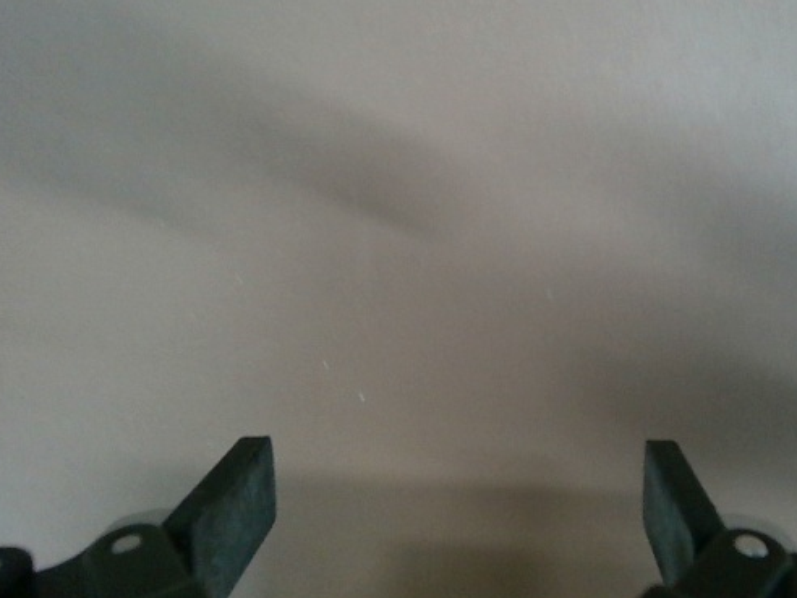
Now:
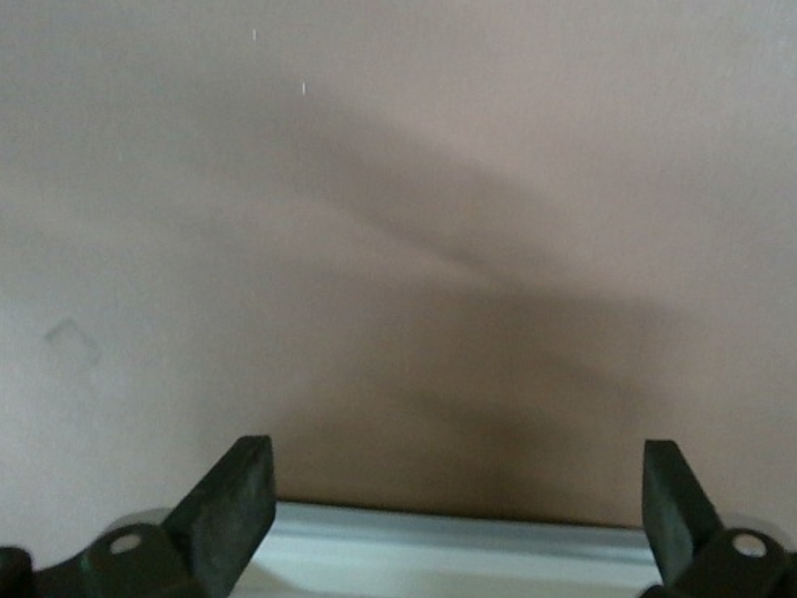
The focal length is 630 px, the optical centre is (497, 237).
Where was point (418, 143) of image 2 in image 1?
[448, 427]
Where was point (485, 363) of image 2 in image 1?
[493, 564]
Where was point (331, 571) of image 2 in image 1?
out of view
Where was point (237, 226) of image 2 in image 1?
[304, 486]
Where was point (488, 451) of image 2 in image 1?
out of view
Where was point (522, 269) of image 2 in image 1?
[522, 501]
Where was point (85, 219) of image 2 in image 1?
[178, 488]
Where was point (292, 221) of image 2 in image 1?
[348, 481]
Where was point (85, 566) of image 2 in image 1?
on the gripper
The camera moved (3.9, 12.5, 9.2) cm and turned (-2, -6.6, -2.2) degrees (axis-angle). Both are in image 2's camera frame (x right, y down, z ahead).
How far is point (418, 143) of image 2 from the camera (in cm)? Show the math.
Match in image 1: (448, 427)
Lens distortion: small
With the camera's turn undone = (448, 427) rotated by (2, 6.6, 2.2) degrees = (514, 402)
Shift in y = 402 − 143 = 259 px
Pixels from centre = 402 − 237 = 165 px
Depth = (focal length × move down − pixels from centre × move ahead) / shift = (630 × 12.5 − 165 × 9.2) / 259 = (7875 − 1518) / 259 = 6357 / 259 = 24.5 cm
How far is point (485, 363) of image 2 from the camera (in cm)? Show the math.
Match in image 1: (493, 564)
Lens distortion: small
With the camera's turn undone = (493, 564) rotated by (2, 6.6, 2.2) degrees = (553, 539)
Shift in y = 539 − 363 = 176 px
Pixels from centre = 539 − 237 = 302 px
Depth = (focal length × move down − pixels from centre × move ahead) / shift = (630 × 12.5 − 302 × 9.2) / 176 = (7875 − 2778.4) / 176 = 5096.6 / 176 = 29.0 cm
